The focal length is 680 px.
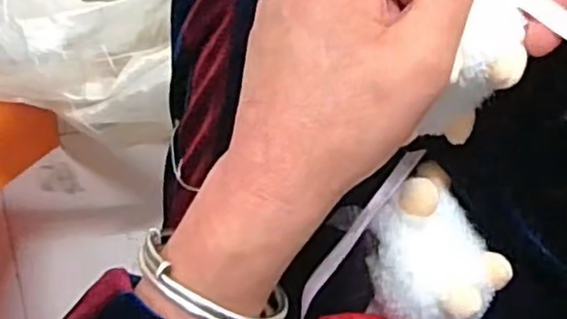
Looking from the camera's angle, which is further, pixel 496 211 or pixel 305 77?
pixel 496 211

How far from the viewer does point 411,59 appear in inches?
9.86

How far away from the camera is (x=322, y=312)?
0.368m

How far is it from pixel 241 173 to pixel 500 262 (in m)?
0.168

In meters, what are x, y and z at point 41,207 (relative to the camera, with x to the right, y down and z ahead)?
(-0.290, 0.057, 0.805)

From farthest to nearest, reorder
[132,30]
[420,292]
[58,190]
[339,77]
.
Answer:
[58,190], [132,30], [420,292], [339,77]

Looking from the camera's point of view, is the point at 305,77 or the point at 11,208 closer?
the point at 305,77

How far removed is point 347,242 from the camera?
1.187 ft

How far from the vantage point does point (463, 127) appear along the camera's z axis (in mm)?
338

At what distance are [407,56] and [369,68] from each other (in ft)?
0.049

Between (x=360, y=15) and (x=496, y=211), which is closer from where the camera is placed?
(x=360, y=15)

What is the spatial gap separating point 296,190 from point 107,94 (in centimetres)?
38.3

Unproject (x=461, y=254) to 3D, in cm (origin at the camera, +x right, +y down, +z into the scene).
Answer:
(9.0, 4.8, 34.8)

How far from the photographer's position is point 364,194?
0.366 metres

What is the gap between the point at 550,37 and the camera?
0.941ft

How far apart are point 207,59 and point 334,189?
0.427 ft

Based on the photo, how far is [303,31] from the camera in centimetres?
24.9

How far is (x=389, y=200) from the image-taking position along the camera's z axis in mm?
360

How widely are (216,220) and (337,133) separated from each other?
0.058 m

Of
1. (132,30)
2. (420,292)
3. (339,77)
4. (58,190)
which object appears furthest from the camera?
(58,190)

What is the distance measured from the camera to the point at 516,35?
0.950ft

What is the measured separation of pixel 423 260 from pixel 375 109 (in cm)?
12.6

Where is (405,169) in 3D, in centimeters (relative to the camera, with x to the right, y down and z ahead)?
(6.5, 0.5, 36.8)
